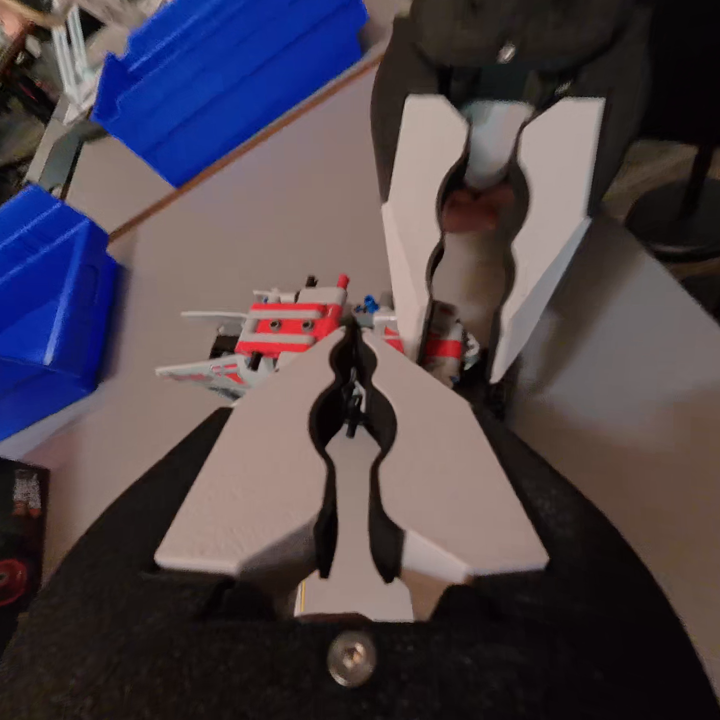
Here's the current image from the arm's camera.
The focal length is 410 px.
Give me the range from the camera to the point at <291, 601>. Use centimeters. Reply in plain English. From the viewpoint of this photo, the point at <291, 601> is 19.4 centimeters away.
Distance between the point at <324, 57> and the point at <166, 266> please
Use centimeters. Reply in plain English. The distance from the point at <324, 57> to the point at <166, 266> is 27.7 centimeters.
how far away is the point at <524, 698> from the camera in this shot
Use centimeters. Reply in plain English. The z-distance from the camera to the point at <524, 698> is 4.5 centimeters.
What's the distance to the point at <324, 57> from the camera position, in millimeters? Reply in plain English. The point at <324, 57> has a depth from the camera of 450 millimeters.
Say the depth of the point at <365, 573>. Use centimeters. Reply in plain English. Measured from the camera, the point at <365, 573> is 20.2 centimeters away.
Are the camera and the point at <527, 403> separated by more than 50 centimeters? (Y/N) N
